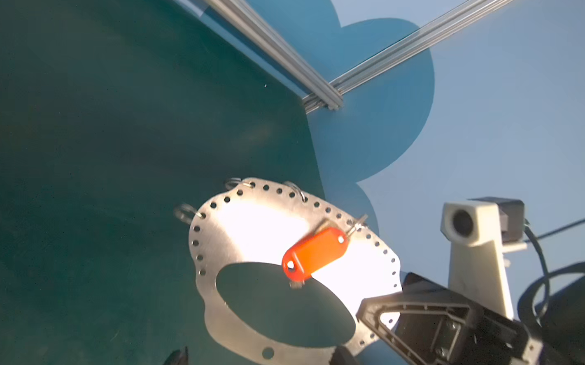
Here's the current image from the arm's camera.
The distance from the camera to the spot at 250,93 is 58.1 cm.
Looking through the camera, the spot at 344,363 is about 8.3 cm away.
Looking through the camera, the spot at 561,158 is about 59.0 cm away.
Of the spot at 317,69 and the spot at 48,246, the camera is closer to the spot at 48,246.
The spot at 74,209 lies at roughly 23.7 cm from the camera.
